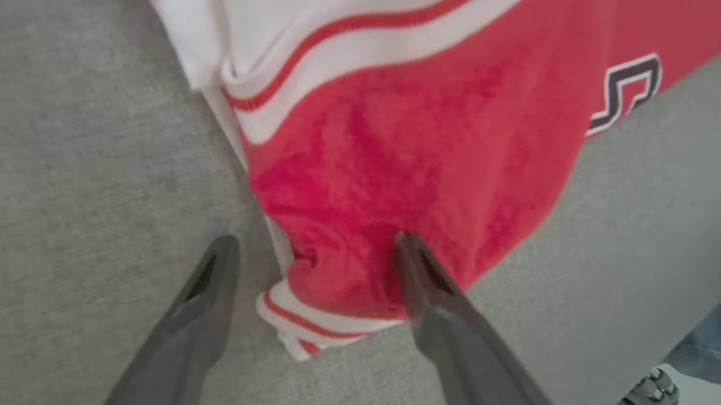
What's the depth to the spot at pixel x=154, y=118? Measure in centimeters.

9.0 centimeters

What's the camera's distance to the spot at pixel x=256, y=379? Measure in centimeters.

10.5 centimeters

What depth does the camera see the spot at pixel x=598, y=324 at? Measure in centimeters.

17.6 centimeters

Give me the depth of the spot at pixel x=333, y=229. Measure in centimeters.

9.9 centimeters

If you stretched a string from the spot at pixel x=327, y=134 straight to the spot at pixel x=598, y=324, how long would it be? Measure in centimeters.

15.1 centimeters

